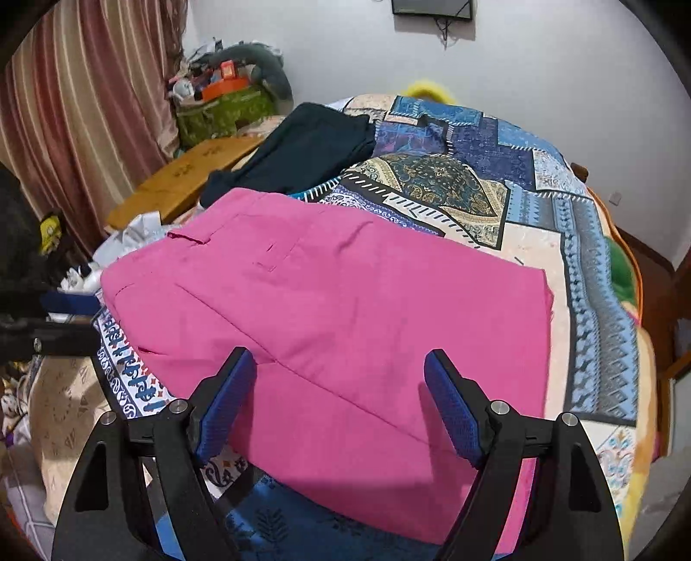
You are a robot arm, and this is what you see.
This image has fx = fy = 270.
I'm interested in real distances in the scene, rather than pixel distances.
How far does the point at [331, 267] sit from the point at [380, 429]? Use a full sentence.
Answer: distance from the point at [380, 429] to the point at [331, 267] is roughly 0.105 m
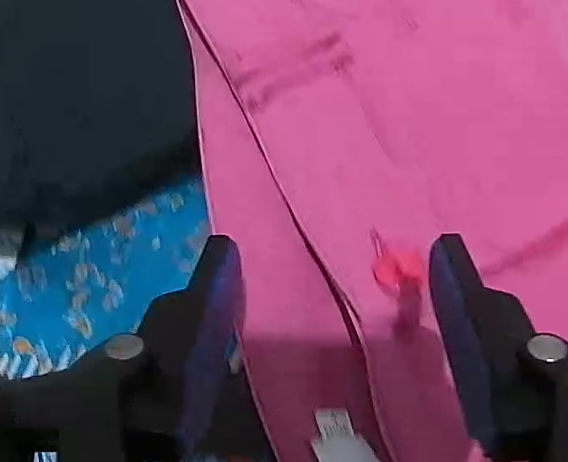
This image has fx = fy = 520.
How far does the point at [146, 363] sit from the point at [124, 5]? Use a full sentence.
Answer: distance from the point at [124, 5] to the point at [146, 363] is roughly 0.207 m
